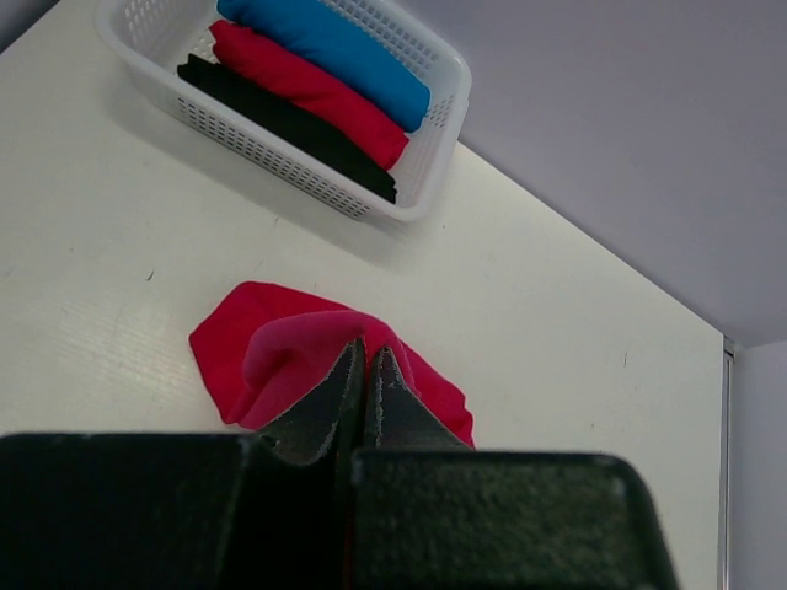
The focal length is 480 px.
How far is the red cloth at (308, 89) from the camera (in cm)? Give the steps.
Physical size ≈ 24.5 cm
Endpoints: (212, 27), (403, 151)
Size in pixels = √((403 − 212)² + (151 − 27)²) = 228 px
Distance = focal length × physical size ÷ size in pixels = 480 × 24.5 ÷ 228 = 51.6 cm
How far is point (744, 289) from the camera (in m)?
0.778
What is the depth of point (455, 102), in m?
0.581
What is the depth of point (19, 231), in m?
0.428
